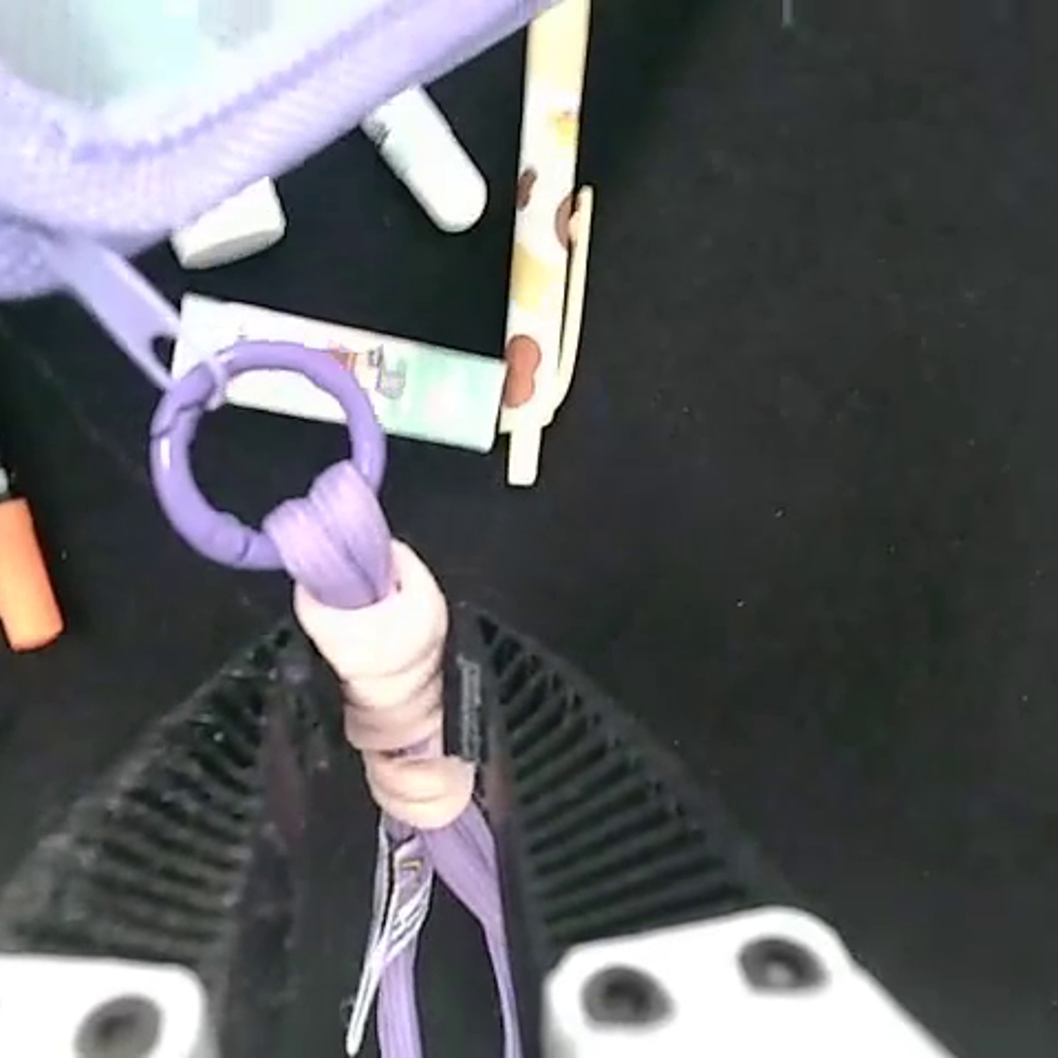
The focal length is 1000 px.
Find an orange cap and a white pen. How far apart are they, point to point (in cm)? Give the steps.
Orange cap: at (3, 530), depth ≈ 17.8 cm
White pen: at (408, 131), depth ≈ 18.9 cm
Offset across the image ≈ 10.4 cm
Depth offset = 18.9 - 17.8 = 1.1 cm
Total distance = √(offset across the image² + depth offset²) = √(10.4² + 1.1²) = 10.5 cm
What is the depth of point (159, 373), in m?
0.183
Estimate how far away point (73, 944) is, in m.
0.081
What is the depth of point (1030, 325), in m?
0.231
